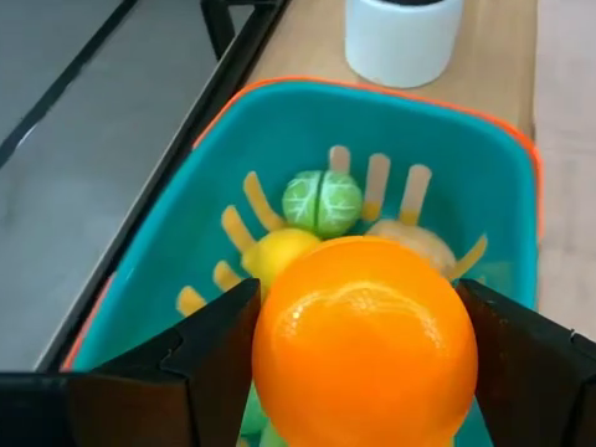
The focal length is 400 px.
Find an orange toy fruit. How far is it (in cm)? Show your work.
Location: (365, 358)
Edge pixels: (255, 341), (474, 341)
Span in pixels = 474 - 255 = 219 px
Actual span ≈ 4.5 cm
Distance = focal length × actual span / span in pixels = 400 × 4.5 / 219 = 8.2 cm
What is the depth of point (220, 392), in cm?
7.0
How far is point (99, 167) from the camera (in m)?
1.436
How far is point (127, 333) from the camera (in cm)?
16.7
